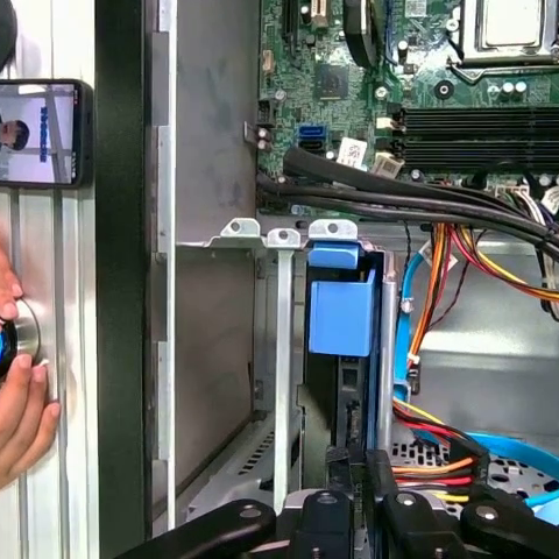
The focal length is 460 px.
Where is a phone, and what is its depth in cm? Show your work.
Pixel: (25, 134)
Opposite edges: (25, 80), (25, 186)
Size in the image = 186 - 80 = 106 px
True size ~ 7.9 cm
Distance from the camera = focal length * true size / size in the image = 460 * 7.9 / 106 = 34.3 cm
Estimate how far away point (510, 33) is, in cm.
27.5
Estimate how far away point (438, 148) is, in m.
0.29
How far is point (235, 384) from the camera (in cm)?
29.1
